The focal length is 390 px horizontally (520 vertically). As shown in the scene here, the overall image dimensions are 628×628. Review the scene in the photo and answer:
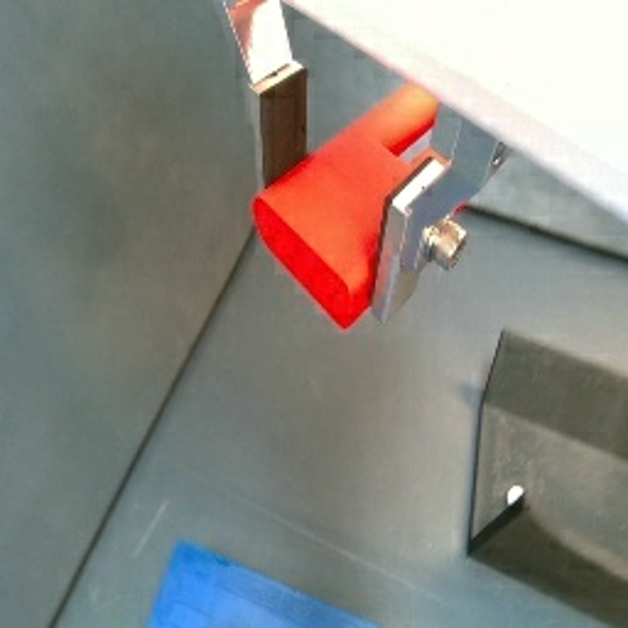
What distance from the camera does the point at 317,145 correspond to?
1.242 ft

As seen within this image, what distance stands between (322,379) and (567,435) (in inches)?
6.53

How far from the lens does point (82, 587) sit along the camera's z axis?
0.717 ft

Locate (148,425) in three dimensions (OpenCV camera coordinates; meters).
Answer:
(-0.105, 0.054, 0.254)

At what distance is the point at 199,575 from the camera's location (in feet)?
0.58

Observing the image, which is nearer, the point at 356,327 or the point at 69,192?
the point at 69,192

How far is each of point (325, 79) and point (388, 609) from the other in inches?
13.18

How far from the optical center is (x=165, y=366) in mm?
267

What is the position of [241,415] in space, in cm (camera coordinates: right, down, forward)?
(-4.5, 5.2, 26.7)

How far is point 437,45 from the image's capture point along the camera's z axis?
2.71 inches

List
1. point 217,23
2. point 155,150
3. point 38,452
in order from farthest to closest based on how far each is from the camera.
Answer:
1. point 217,23
2. point 155,150
3. point 38,452

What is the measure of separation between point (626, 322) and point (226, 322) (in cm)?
31.6

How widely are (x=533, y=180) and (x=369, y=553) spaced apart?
27.4cm

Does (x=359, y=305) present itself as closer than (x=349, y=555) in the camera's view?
Yes

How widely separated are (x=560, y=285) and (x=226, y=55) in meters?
0.32

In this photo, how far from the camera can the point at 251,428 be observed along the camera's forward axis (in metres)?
0.26

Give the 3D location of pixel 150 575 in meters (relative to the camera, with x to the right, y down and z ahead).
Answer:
(-0.091, 0.113, 0.222)

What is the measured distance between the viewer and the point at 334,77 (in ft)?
1.20

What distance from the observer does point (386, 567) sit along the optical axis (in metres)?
0.22

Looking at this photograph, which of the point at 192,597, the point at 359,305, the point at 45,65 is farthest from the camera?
the point at 45,65

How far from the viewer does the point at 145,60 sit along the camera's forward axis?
11.08 inches

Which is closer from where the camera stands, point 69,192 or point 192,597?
point 192,597

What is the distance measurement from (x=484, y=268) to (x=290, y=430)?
19.7cm
